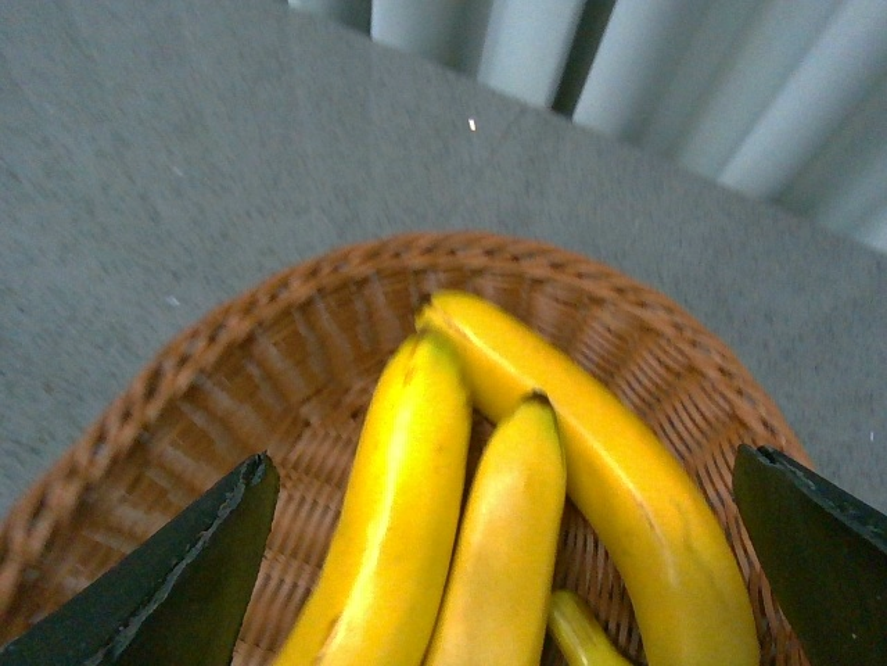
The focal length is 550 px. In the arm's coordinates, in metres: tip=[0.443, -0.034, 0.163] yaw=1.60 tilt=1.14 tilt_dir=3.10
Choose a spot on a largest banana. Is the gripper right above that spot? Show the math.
Largest banana: pixel (370, 609)
Spot straight below the gripper: (431, 562)
Offset right in the picture ≈ -0.016 m
Offset up in the picture ≈ -0.014 m
Picture right, in the arm's axes = (cos(yaw), sin(yaw)) = (cos(1.60), sin(1.60)) = (-0.029, 1.000)
Picture up, in the arm's axes = (-sin(yaw), cos(yaw)) = (-1.000, -0.029)
Move = offset right · picture right + offset up · picture up = -0.016 · (-0.029, 1.000) + (-0.014) · (-1.000, -0.029) = (0.014, -0.016) m
Goal = tip + move = (0.443, -0.034) + (0.014, -0.016) = (0.457, -0.050) m
Distance to move = √(0.014² + (-0.016)²) = 0.021 m
Lined up (within 0.02 m)? 0.021 ≥ 0.02, so no
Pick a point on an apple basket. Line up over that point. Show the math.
Apple basket: pixel (275, 373)
Spot straight below the gripper: (431, 562)
Offset right in the picture ≈ -0.062 m
Offset up in the picture ≈ 0.078 m
Picture right, in the arm's axes = (cos(yaw), sin(yaw)) = (cos(1.60), sin(1.60)) = (-0.029, 1.000)
Picture up, in the arm's axes = (-sin(yaw), cos(yaw)) = (-1.000, -0.029)
Move = offset right · picture right + offset up · picture up = -0.062 · (-0.029, 1.000) + 0.078 · (-1.000, -0.029) = (-0.076, -0.064) m
Goal = tip + move = (0.443, -0.034) + (-0.076, -0.064) = (0.367, -0.098) m
Distance to move = √((-0.076)² + (-0.064)²) = 0.099 m
Lined up to begin with (within 0.02 m)? 0.099 ≥ 0.02, so no
